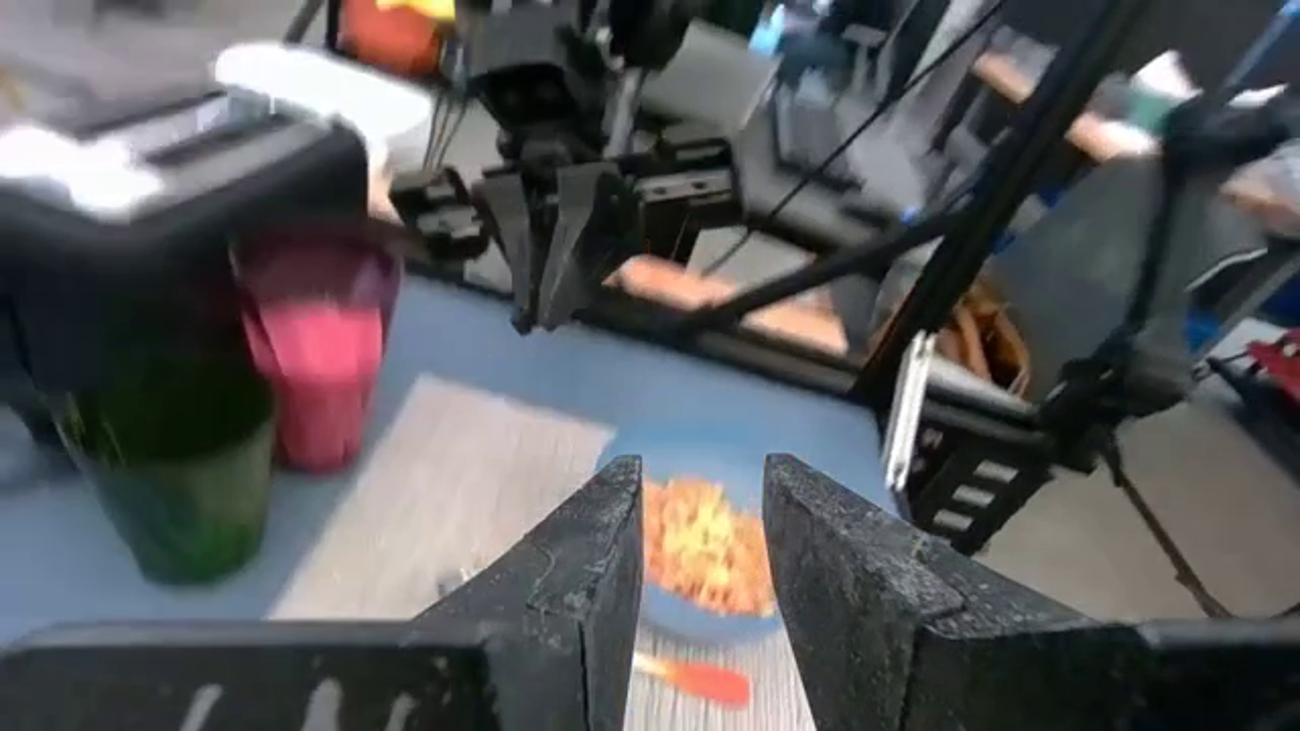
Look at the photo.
Operator: Figure out the length of the green cup at column 169, row 435. (Unit: mm)
Robot: 119 mm
Operator: distance camera the orange-handled spoon at column 697, row 679
(Unit: mm)
Robot: 404 mm
